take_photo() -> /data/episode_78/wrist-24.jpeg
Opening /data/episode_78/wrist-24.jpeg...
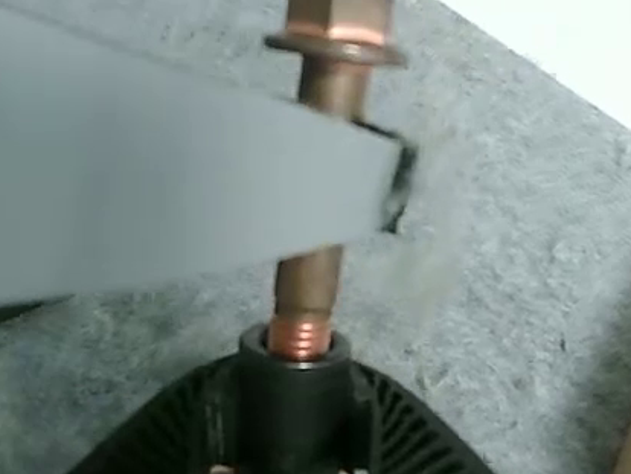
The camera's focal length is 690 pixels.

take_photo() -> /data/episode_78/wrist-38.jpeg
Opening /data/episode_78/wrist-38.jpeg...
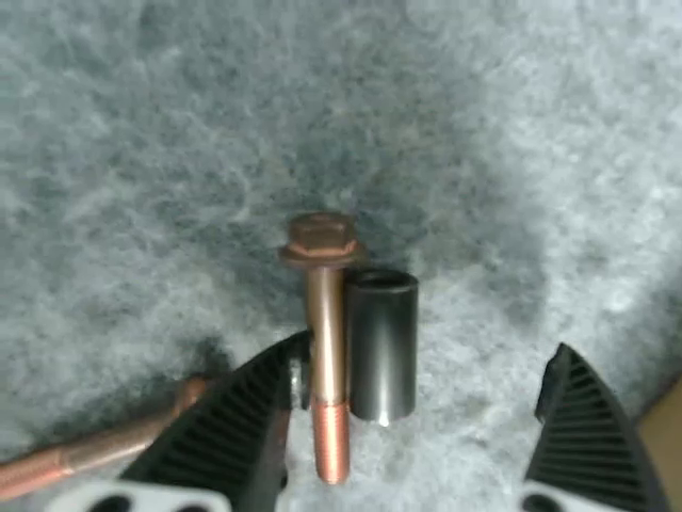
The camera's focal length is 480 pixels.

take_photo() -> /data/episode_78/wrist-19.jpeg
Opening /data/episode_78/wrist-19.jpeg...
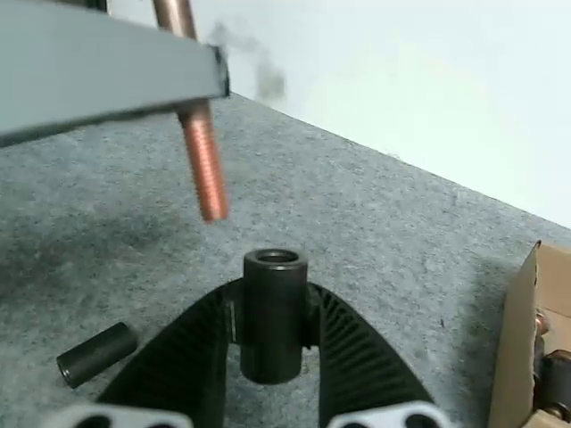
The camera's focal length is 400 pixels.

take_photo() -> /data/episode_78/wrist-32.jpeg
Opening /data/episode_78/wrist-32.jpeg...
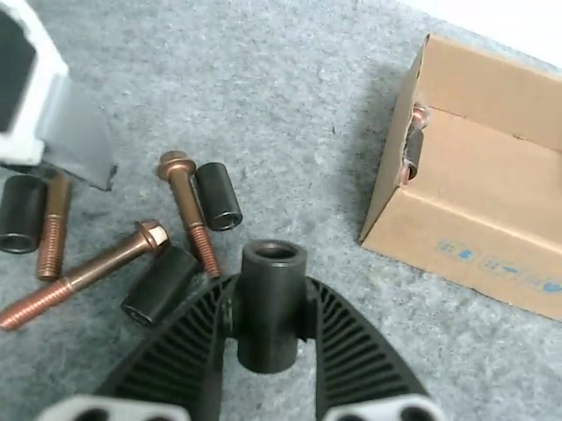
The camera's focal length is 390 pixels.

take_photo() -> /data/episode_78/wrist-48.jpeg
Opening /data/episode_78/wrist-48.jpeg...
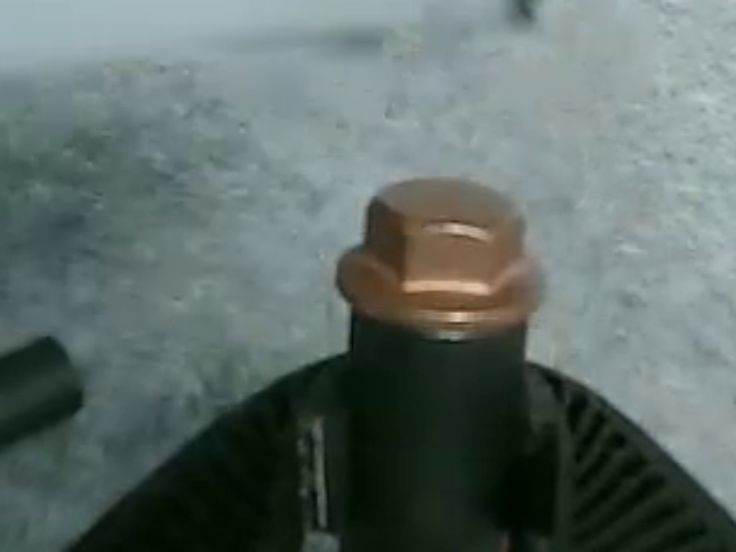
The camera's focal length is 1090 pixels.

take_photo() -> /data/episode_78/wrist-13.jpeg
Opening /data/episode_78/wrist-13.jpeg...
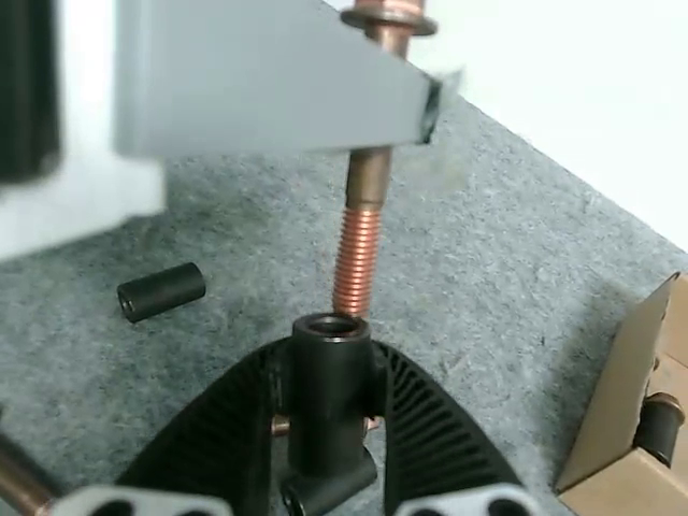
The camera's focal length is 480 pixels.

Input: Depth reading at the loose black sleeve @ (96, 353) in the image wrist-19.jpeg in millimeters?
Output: 202mm.
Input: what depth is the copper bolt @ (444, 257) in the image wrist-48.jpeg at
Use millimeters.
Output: 112mm.
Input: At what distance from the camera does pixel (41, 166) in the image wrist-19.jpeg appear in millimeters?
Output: 348mm.
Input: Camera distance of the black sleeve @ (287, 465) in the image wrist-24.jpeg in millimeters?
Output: 113mm.
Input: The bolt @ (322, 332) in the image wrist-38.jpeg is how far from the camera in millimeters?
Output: 111mm.
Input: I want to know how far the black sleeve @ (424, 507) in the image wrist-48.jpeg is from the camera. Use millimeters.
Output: 121mm.
